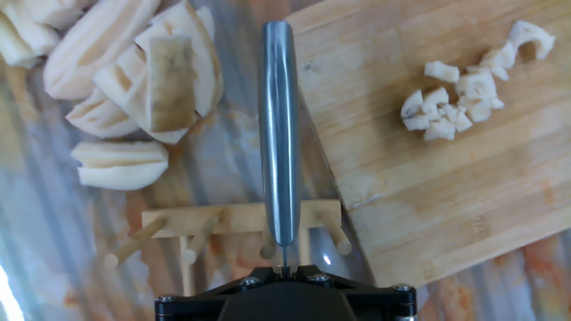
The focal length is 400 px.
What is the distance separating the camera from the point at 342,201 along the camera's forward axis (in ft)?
1.05

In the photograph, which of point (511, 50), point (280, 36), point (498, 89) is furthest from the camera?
point (498, 89)

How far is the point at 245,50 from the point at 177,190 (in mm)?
128

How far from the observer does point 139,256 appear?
336 millimetres

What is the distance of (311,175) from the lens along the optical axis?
334 mm

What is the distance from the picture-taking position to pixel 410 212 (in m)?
0.32

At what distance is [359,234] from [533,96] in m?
0.17

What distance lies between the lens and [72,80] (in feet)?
0.97

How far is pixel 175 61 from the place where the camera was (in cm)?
25.5

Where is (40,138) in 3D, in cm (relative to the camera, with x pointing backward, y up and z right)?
(-32.8, 2.2, -20.2)

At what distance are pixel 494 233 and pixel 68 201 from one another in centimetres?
34.7

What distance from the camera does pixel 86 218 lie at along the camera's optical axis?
33.4 cm

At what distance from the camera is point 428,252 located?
1.062 ft

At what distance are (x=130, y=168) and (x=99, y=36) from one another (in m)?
0.10

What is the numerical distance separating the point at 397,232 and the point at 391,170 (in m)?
0.05

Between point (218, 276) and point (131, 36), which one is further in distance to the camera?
point (218, 276)

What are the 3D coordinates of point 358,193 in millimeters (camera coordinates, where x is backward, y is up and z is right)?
(-319, -21, 55)

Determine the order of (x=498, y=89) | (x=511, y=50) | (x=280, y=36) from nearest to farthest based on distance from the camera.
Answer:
(x=280, y=36), (x=511, y=50), (x=498, y=89)

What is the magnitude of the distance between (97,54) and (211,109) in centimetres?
9.3

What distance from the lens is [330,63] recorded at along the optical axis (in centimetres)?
31.2

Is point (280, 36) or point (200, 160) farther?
point (200, 160)

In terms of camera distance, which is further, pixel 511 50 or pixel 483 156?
pixel 483 156

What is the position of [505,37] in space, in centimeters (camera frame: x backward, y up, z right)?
(-31.3, 10.0, 16.8)
